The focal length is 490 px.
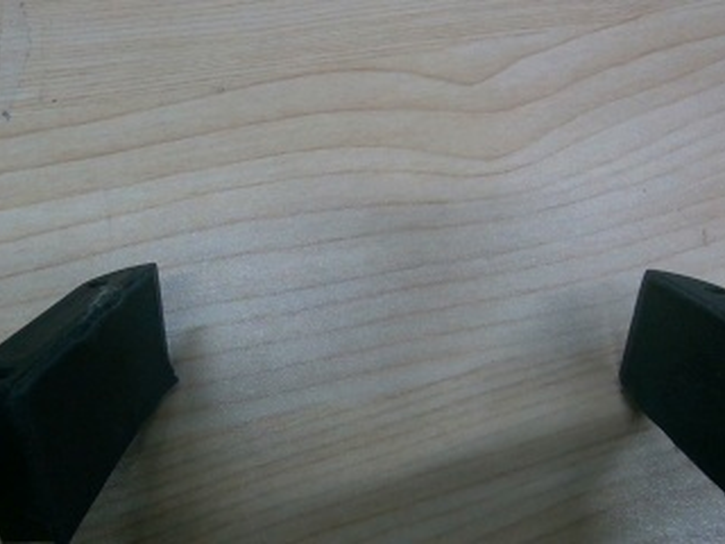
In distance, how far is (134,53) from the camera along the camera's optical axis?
134mm

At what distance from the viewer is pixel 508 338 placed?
102 mm

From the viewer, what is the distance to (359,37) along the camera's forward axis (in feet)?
0.45

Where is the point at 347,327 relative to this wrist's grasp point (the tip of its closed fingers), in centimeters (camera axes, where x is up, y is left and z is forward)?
(-0.4, 1.0, -1.1)

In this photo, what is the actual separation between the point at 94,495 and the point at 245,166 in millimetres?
77

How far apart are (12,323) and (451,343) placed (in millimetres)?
92

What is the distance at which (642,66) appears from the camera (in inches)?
5.36

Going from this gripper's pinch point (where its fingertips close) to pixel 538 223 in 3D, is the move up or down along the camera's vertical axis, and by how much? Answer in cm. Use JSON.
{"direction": "up", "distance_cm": 1.9}

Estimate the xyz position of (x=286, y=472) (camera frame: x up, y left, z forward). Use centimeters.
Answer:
(-3.7, 1.4, 9.1)

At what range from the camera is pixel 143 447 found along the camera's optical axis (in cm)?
9.2

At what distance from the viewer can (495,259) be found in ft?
0.36

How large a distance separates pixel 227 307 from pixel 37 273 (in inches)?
1.72

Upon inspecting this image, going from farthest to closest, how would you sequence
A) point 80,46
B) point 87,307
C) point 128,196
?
point 80,46, point 128,196, point 87,307

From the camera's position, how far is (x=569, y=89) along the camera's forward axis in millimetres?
132

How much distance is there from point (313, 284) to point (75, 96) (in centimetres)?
8.4

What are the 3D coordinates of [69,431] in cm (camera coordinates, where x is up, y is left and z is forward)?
(-2.1, 3.9, 6.3)

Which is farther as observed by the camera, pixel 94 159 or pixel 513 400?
pixel 94 159

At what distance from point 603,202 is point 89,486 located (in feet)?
0.38

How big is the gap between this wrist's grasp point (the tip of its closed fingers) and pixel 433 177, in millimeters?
32

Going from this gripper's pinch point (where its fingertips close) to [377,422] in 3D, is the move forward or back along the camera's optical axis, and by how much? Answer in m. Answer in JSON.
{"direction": "back", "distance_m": 0.019}

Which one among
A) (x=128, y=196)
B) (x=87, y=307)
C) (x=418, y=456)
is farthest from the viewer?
(x=128, y=196)

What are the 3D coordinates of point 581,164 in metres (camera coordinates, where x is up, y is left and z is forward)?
(0.026, -0.053, 0.122)

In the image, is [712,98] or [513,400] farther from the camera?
[712,98]

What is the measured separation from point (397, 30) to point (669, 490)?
128 millimetres

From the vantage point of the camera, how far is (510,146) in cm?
12.3

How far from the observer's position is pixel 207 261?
0.11m

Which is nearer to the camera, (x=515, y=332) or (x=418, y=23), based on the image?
(x=515, y=332)
